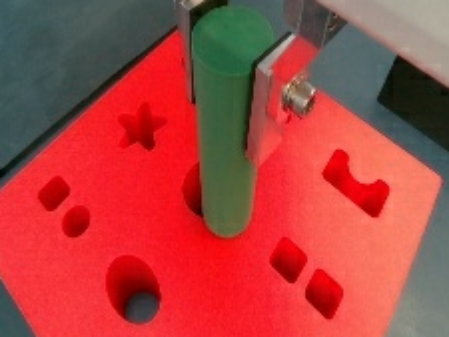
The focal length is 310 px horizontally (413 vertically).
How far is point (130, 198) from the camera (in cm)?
20.8
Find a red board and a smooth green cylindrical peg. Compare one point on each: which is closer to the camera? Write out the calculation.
Red board: at (294, 312), depth: about 17.7 cm
Smooth green cylindrical peg: at (228, 42), depth: about 12.3 cm
Compare the depths: 12.3 < 17.7
Answer: smooth green cylindrical peg
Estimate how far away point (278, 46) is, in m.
0.11
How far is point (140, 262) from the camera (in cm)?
19.3
